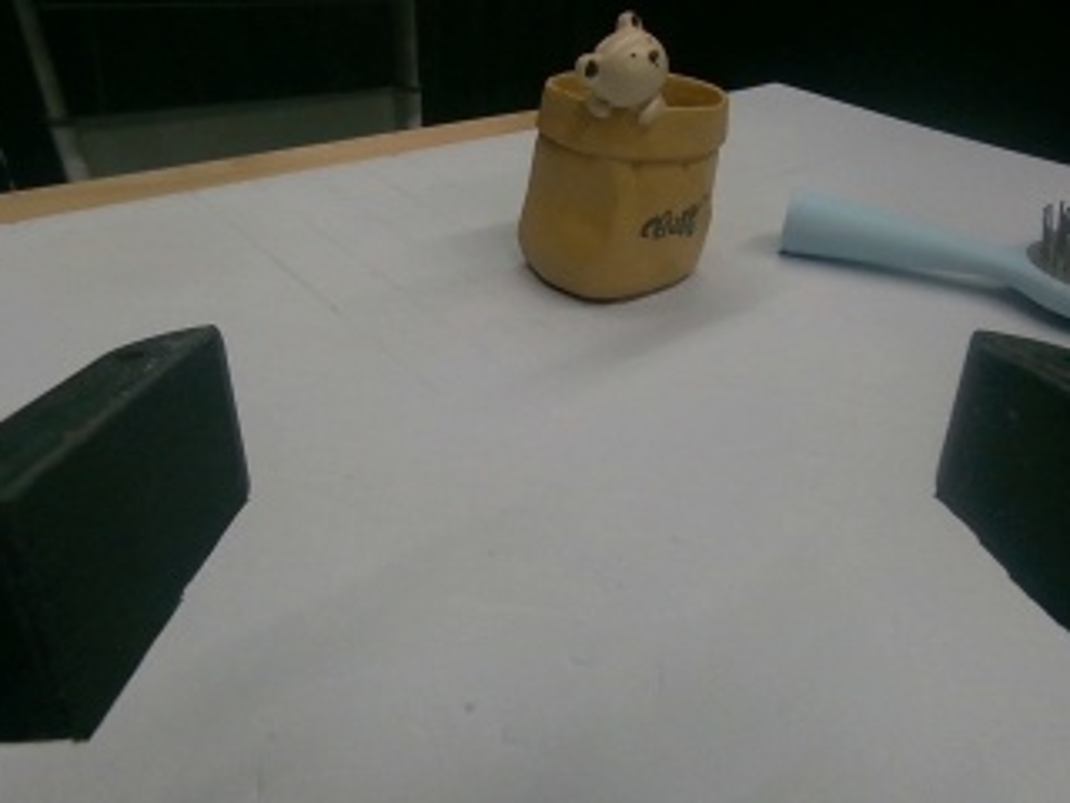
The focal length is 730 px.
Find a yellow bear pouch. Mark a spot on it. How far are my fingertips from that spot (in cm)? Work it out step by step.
Where the fingertips would meet: pixel (588, 371), depth ~ 10.8 cm
Yellow bear pouch: pixel (616, 212), depth ~ 28.1 cm
Ahead = object depth - fingertip depth = 28.1 - 10.8 = 17.3 cm
Right of the fingertips ~ 1.9 cm
Down from the fingertips ~ -6.9 cm
Total distance = sqrt(ahead**2 + right**2 + down**2) = sqrt(17.3**2 + 1.9**2 + (-6.9)**2) = 18.7 cm
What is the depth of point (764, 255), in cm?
35.5
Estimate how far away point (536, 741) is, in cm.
14.9
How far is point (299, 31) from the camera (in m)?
1.60
